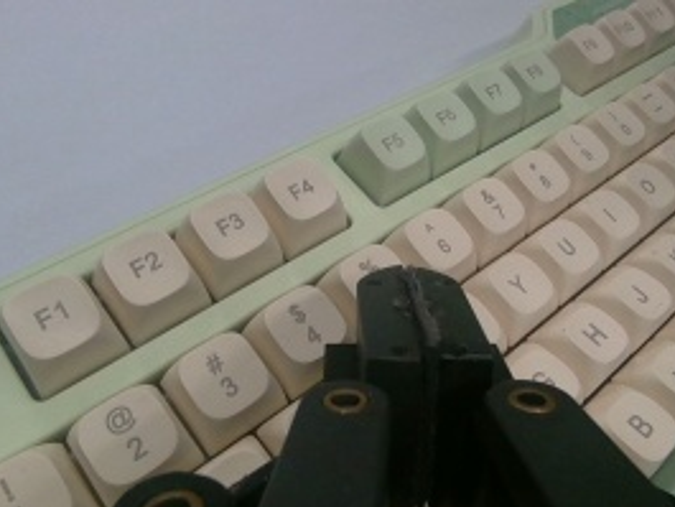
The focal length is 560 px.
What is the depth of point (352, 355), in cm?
9.1
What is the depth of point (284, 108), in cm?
19.7
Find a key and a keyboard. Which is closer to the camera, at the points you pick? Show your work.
Key: pixel (59, 329), depth ≈ 9.9 cm
Keyboard: pixel (615, 177), depth ≈ 15.2 cm
Comparison: 9.9 < 15.2
Closer to the camera: key
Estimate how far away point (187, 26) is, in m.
0.214
